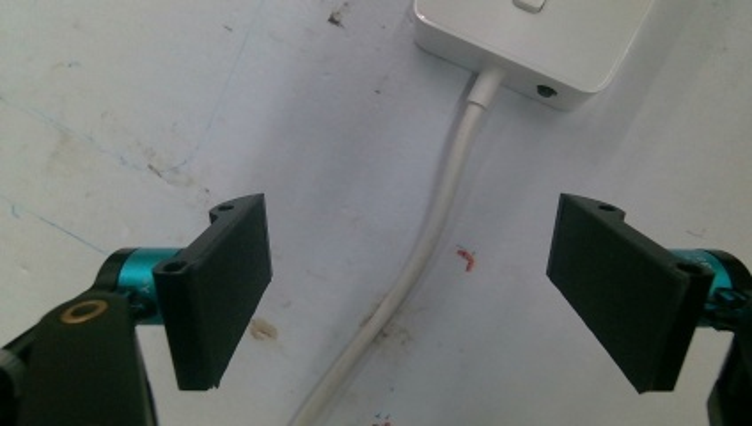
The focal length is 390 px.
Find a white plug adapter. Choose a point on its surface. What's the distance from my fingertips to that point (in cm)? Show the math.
Where the fingertips would meet: at (411, 235), depth ≈ 11.2 cm
White plug adapter: at (557, 41), depth ≈ 14.9 cm
Forward = object depth - fingertip depth = 14.9 - 11.2 = 3.7 cm
Right of the fingertips ≈ 6.1 cm
Down from the fingertips ≈ -7.3 cm
Total distance = √(forward² + right² + down²) = √(3.7² + 6.1² + (-7.3)²) = 10.2 cm
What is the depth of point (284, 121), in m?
0.197
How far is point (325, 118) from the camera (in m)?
0.194
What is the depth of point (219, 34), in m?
0.202
